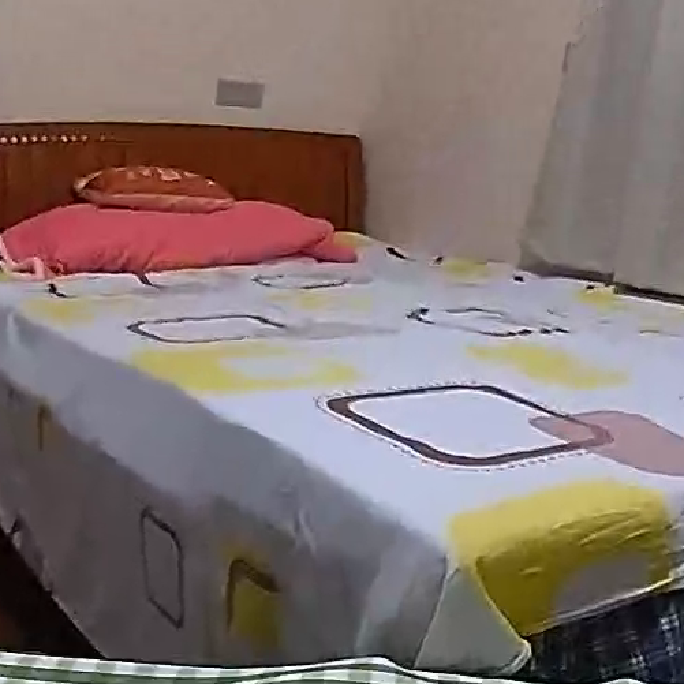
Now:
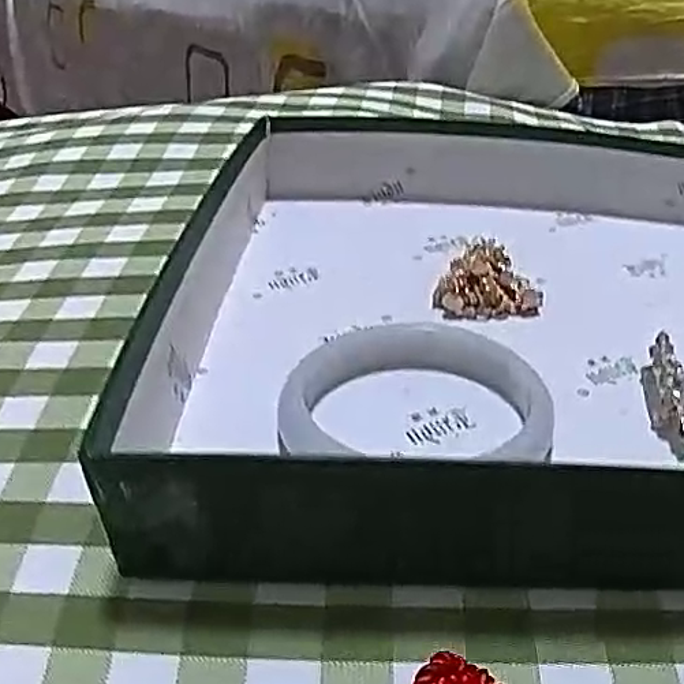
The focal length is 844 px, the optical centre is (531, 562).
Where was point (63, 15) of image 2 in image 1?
[23, 409]
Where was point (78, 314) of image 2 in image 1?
out of view
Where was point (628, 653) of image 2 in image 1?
out of view
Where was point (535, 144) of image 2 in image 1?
out of view
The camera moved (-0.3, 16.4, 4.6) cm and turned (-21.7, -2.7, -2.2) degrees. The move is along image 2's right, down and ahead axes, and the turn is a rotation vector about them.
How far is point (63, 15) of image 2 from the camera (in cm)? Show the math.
Same point in image 1: (23, 409)
Lens distortion: too large to triangulate
Depth by eye ≈ 91.2 cm
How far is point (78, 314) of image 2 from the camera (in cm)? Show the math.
Same point in image 1: out of view, so can't triangulate
Depth by eye ≈ 23.6 cm
